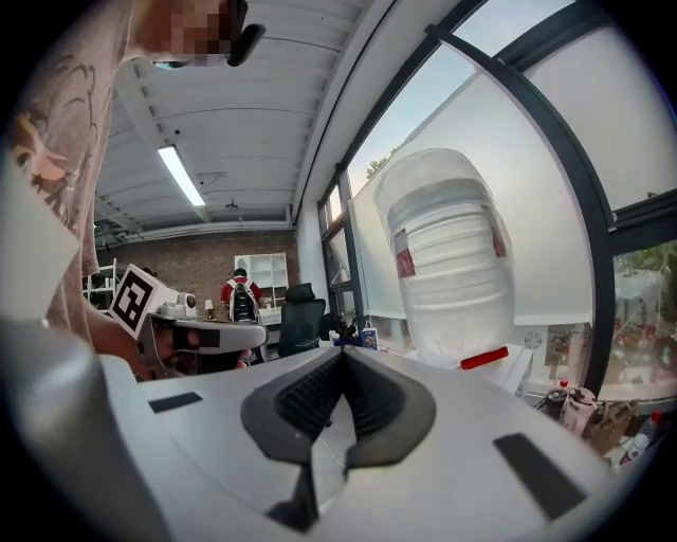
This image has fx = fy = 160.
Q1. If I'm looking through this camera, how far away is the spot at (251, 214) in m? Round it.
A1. It's 3.0m away.

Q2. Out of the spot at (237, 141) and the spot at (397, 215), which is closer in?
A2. The spot at (397, 215), by the look of it.

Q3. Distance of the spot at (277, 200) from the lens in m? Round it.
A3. Looks like 2.8m.

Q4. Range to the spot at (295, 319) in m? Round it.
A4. It's 1.5m away.

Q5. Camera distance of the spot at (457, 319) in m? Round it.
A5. Depth: 0.2m.

